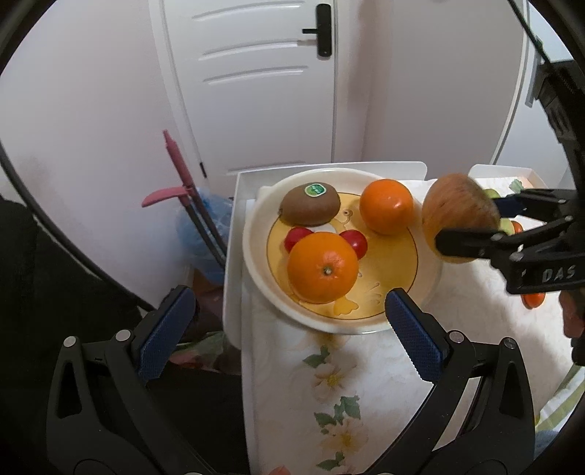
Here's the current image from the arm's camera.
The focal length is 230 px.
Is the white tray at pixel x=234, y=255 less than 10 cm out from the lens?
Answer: no
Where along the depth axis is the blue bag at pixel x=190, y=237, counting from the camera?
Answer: about 75.4 cm
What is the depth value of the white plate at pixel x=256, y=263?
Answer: about 18.9 cm
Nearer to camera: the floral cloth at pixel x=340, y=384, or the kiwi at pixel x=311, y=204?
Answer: the floral cloth
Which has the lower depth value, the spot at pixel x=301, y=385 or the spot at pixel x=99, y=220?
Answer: the spot at pixel x=301, y=385
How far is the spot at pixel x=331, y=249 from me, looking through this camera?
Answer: about 16.5 cm
